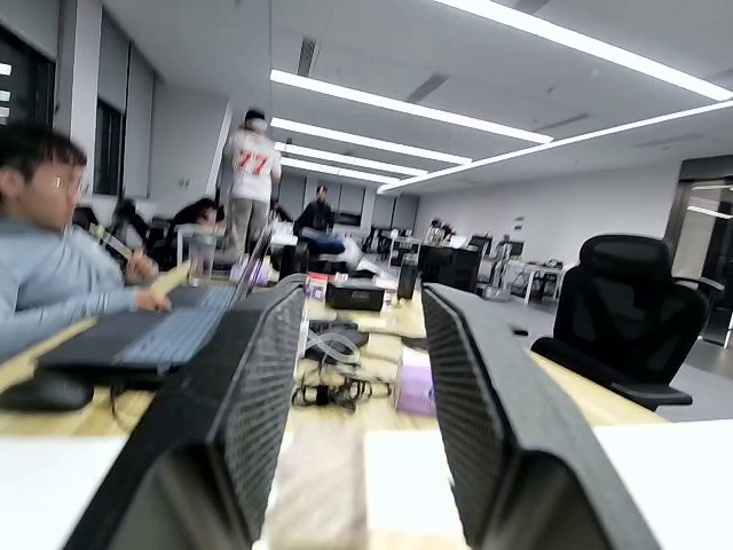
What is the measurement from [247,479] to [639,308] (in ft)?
4.72

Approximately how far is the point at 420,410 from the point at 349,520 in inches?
9.80

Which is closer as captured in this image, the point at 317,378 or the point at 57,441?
the point at 57,441

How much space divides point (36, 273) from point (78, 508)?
73.5 cm

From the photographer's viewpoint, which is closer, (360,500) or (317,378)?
(360,500)

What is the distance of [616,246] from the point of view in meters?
1.21

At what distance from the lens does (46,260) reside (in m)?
0.82

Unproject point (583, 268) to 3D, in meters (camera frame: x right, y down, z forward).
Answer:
(0.839, -0.063, 1.333)

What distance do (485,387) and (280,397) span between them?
4.4cm

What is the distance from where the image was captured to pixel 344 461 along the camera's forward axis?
419mm

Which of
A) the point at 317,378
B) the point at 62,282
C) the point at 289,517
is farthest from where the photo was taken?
the point at 62,282

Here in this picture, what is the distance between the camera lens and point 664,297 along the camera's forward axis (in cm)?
109.8

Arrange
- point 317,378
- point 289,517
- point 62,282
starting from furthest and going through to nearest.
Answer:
point 62,282
point 317,378
point 289,517

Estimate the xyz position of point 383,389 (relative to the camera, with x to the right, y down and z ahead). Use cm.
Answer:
(3.2, 18.8, 62.6)

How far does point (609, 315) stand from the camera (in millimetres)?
1235

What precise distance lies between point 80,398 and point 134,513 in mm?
555

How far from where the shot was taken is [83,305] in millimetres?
731

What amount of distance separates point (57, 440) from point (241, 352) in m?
0.48

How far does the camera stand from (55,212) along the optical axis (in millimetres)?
838

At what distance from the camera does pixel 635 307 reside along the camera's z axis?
1166mm

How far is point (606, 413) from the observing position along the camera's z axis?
0.67 meters

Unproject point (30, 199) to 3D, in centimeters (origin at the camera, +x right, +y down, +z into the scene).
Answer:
(-77.8, -19.7, 79.7)

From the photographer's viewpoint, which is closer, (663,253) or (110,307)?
(110,307)
